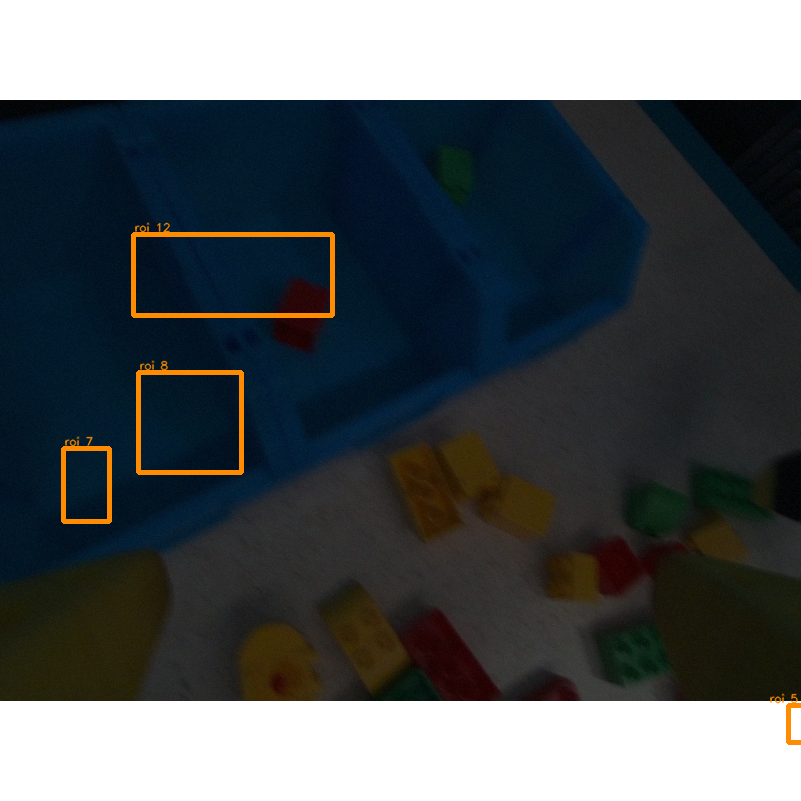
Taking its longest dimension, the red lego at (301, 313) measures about 2.0 inches.
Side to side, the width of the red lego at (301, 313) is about 1.3 inches.
